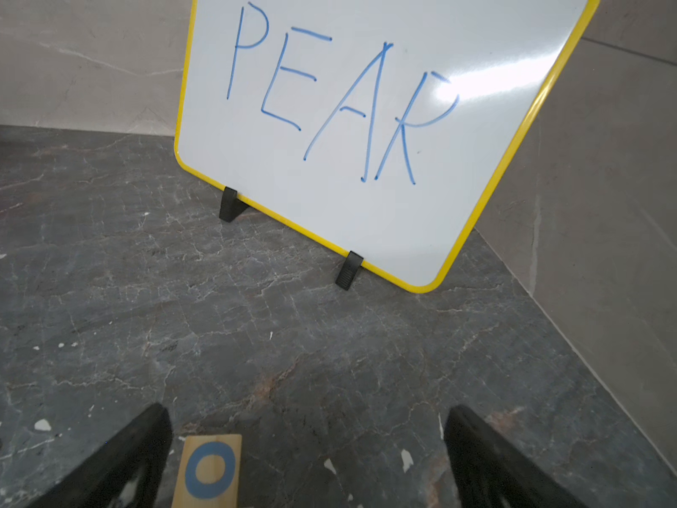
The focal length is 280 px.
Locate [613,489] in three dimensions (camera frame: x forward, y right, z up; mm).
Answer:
(195, 170, -137)

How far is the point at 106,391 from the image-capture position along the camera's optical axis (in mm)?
160

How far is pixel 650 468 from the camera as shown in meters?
0.21

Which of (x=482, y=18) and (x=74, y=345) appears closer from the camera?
(x=74, y=345)

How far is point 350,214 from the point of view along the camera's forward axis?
0.815 ft

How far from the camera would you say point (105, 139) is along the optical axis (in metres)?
0.33

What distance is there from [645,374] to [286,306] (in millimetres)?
336

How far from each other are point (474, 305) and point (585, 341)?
0.513 ft

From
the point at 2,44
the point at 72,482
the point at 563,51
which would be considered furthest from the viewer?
the point at 2,44

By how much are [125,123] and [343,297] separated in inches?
15.23

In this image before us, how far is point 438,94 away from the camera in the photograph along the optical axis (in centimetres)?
20.9

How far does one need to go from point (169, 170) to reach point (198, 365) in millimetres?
234

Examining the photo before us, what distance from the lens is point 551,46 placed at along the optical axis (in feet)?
0.61

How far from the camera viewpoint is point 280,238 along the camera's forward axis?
0.28m

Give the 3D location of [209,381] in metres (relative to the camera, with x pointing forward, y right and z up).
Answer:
(0.178, -0.084, -0.077)

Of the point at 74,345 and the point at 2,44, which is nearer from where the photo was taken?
the point at 74,345

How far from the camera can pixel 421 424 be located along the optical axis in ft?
0.63

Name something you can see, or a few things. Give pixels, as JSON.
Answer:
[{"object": "blue ring", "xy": [210, 470]}]
